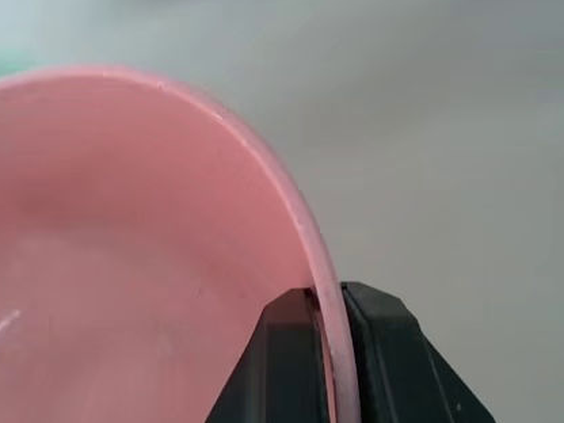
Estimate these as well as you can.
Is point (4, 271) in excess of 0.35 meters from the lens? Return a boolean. false
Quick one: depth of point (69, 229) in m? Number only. 0.135
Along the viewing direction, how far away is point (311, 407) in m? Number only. 0.061
